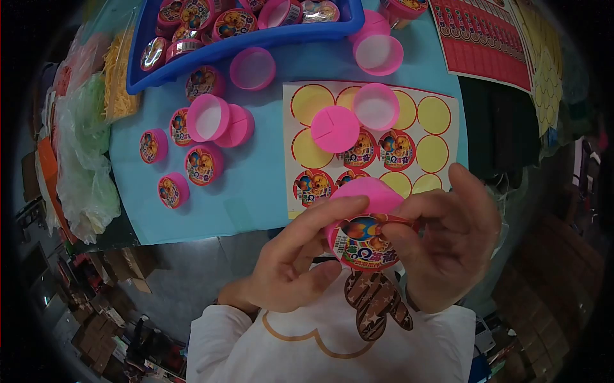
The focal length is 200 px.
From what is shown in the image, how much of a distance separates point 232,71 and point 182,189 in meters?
0.216

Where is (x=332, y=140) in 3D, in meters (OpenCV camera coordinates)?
(0.024, -0.073, 0.249)

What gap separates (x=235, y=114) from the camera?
241 mm

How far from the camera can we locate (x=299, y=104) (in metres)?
0.247

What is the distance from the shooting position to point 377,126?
25.8 centimetres

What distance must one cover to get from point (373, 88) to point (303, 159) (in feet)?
0.475

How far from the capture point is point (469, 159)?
0.872 feet

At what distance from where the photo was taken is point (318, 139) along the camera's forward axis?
0.250 meters

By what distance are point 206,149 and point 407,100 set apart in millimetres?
312

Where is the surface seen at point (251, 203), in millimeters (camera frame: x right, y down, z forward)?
(-100, 10, 306)

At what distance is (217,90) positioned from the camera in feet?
0.781

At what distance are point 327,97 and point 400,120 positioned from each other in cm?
11.4

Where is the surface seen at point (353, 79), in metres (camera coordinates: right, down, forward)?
(0.056, -0.167, 0.240)

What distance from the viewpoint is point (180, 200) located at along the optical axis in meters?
0.290

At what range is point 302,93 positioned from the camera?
9.43 inches

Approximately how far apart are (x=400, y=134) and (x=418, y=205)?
0.204m

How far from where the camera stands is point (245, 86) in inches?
8.92
